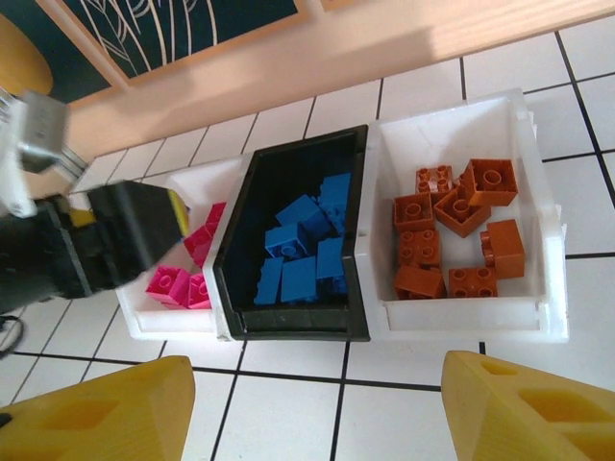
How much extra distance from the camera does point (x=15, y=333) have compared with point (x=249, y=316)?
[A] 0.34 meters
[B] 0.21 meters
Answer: [B] 0.21 meters
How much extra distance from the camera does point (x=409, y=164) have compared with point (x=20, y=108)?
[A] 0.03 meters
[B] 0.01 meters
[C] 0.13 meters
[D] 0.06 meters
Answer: [C] 0.13 meters
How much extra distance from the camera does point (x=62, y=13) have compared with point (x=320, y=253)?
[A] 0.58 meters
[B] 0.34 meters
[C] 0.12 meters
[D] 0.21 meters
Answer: [D] 0.21 meters
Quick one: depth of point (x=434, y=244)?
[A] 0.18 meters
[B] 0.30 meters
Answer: [B] 0.30 meters
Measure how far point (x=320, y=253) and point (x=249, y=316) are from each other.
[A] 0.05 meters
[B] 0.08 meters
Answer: [B] 0.08 meters
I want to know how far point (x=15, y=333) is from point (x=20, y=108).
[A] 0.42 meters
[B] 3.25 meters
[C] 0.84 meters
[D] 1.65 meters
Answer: [A] 0.42 meters
